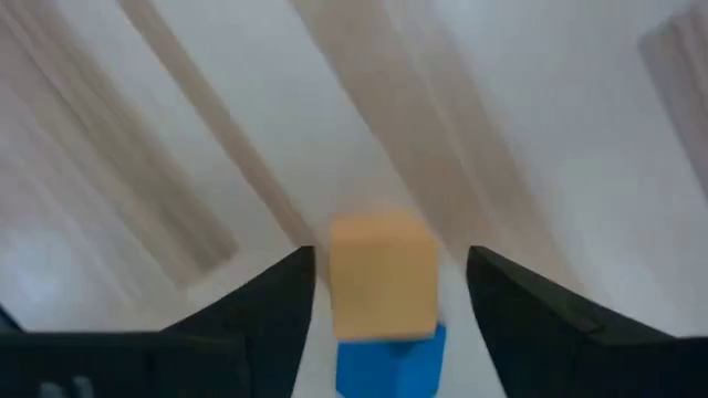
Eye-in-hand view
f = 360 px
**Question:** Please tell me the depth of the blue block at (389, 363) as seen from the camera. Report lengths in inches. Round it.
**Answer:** 5 inches

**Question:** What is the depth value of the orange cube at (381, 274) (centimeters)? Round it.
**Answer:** 10 centimeters

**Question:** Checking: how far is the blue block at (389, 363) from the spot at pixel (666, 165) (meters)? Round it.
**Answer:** 0.12 meters

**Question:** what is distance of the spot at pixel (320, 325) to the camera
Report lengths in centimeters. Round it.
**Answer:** 13 centimeters

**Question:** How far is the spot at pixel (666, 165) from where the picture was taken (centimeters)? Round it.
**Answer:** 12 centimeters

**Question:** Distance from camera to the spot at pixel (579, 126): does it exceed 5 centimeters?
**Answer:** yes

